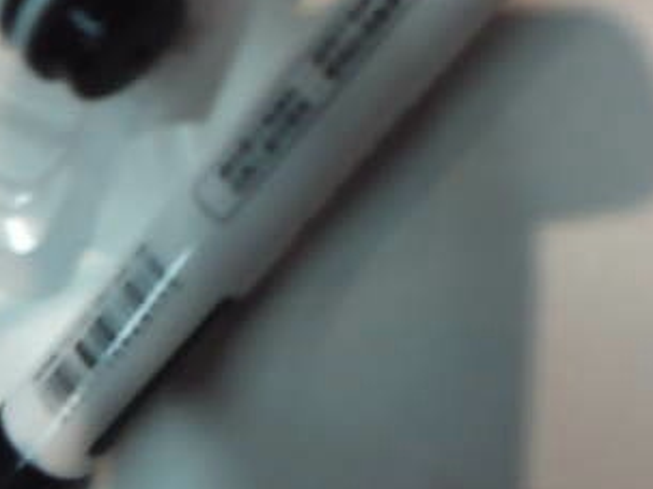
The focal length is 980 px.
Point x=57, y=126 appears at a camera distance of 12.6 cm.
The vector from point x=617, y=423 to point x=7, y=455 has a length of 7.5 cm.
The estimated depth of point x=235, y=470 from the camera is 13.1 cm.
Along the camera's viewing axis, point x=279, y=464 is 13.0 cm out.
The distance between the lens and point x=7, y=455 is 12.3 cm.
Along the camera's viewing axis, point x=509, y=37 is 11.5 cm out.
